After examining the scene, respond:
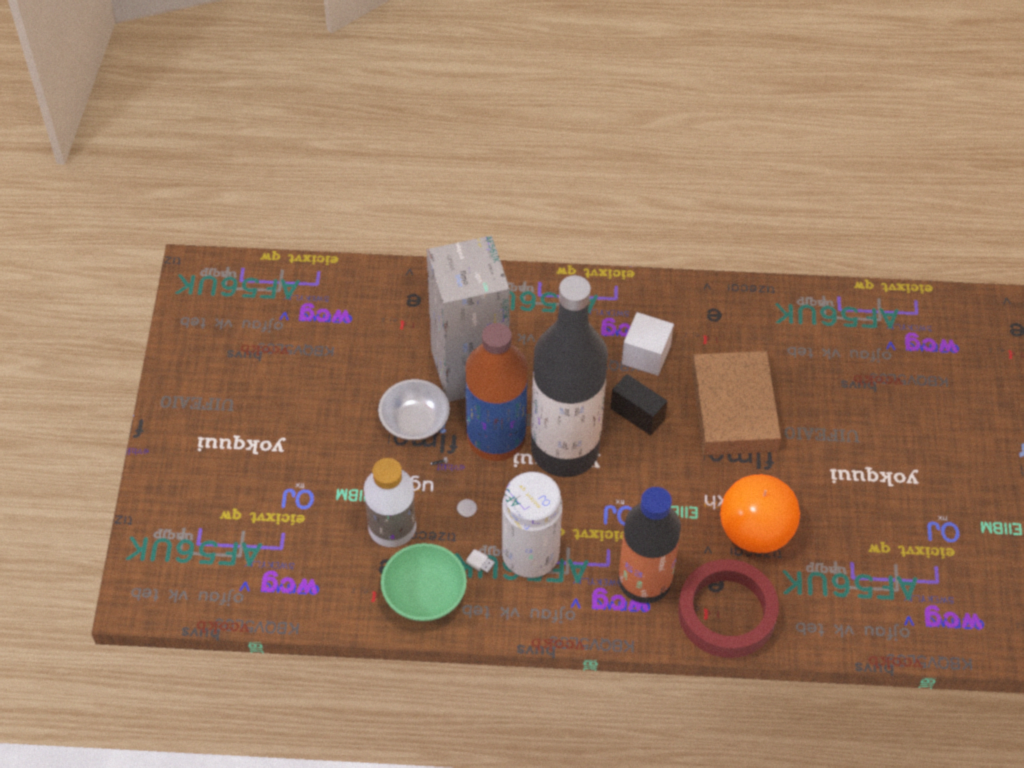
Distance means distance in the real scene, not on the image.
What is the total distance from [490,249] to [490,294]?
0.056 m

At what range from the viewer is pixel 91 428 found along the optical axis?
294.5 cm

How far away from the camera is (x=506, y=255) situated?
3.134 metres

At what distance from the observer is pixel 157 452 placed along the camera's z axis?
2.098 m

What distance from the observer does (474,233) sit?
124.36 inches

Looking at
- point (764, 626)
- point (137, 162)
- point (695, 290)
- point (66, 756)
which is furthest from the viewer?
point (137, 162)

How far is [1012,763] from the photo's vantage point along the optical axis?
2657 millimetres

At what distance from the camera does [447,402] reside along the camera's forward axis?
2107 millimetres

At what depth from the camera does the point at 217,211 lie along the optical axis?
10.431ft

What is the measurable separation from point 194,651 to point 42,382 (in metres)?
0.540

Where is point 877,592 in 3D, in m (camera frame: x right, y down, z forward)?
(0.387, 0.221, 2.012)

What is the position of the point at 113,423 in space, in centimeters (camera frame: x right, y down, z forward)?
(-61.9, 6.1, 295.0)

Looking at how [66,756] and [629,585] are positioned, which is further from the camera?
[629,585]

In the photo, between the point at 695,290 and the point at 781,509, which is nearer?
the point at 781,509

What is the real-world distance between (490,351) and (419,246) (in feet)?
3.990

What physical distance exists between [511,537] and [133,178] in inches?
59.15

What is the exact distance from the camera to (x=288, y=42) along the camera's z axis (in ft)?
11.120

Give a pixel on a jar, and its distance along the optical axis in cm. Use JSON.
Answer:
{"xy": [531, 524], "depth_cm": 191.9}
